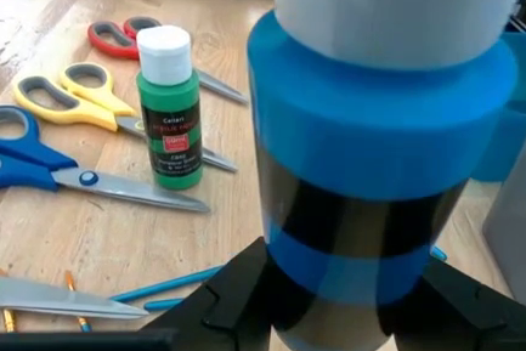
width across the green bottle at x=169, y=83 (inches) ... 1.2
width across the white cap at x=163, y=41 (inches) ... 1.0
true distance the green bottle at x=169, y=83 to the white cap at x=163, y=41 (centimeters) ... 2.1
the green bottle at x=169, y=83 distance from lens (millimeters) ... 207
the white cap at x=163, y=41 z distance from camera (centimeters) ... 19.8
